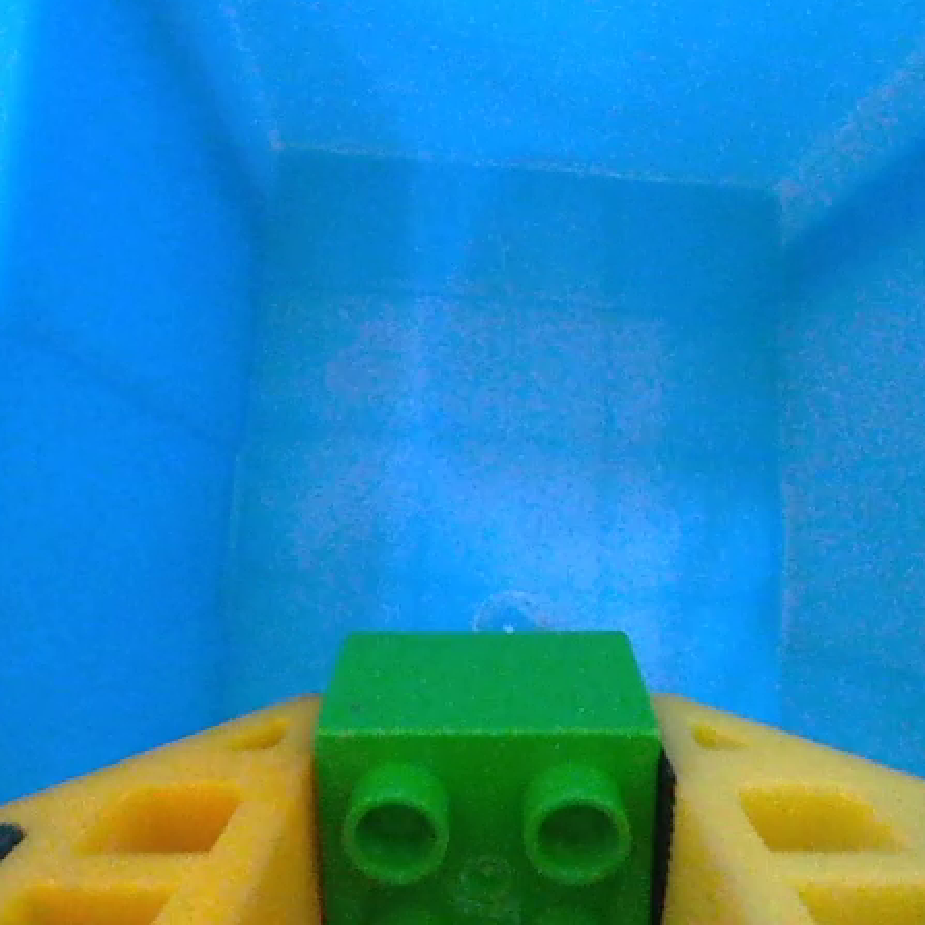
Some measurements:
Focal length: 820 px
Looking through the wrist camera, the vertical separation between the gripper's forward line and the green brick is 0.017 m up.
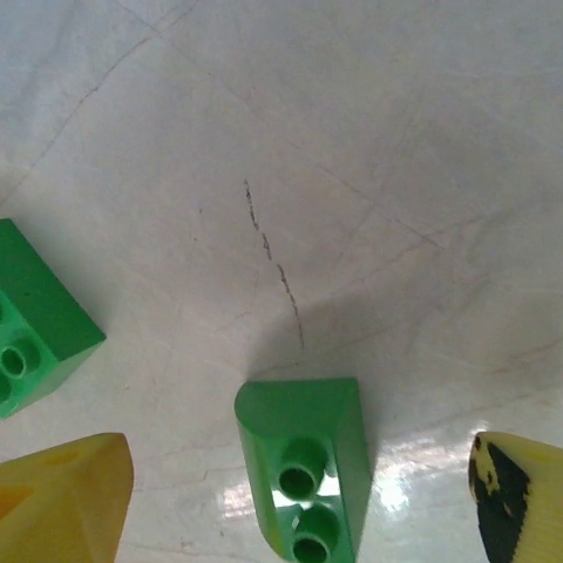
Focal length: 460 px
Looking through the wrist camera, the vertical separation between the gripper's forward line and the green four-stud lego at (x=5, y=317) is 0.010 m up.
